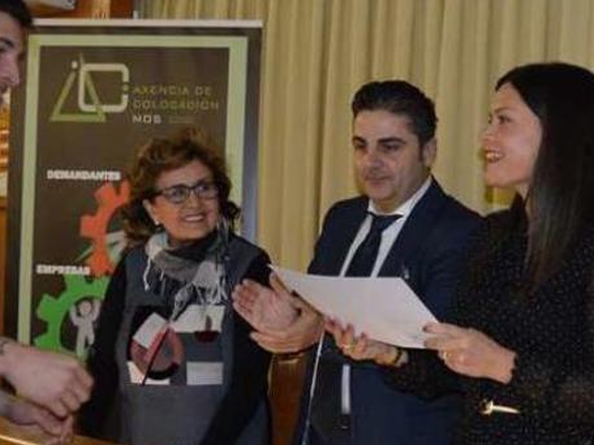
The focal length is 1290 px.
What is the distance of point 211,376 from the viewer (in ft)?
10.2

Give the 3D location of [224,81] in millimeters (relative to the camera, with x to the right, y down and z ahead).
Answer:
(-255, -503, 4646)

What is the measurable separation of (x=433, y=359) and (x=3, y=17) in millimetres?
1043

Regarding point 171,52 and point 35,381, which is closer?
point 35,381

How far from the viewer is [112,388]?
126 inches

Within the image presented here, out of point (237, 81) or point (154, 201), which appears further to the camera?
point (237, 81)

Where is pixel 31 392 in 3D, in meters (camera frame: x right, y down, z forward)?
(-0.39, 0.25, 1.96)

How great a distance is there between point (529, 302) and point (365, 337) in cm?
35

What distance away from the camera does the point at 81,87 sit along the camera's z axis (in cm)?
484

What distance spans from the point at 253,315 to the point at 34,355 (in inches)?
34.4

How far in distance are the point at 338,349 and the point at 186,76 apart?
2.15 m

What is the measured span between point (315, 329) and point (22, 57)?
0.87 meters

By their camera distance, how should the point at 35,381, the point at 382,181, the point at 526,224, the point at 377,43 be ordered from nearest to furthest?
the point at 35,381 → the point at 526,224 → the point at 382,181 → the point at 377,43

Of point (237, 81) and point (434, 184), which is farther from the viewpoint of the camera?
point (237, 81)

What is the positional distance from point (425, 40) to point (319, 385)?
1.84m

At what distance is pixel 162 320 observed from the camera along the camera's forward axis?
10.3ft

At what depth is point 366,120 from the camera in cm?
297

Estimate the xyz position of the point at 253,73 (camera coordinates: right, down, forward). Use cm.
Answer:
(-15, -53, 459)

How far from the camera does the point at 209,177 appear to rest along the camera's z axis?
327 centimetres

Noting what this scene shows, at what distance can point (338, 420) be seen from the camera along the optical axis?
9.05ft

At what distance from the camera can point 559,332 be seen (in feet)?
7.38

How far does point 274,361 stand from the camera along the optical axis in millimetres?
3860

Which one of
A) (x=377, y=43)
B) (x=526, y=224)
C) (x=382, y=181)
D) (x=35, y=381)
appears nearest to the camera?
(x=35, y=381)
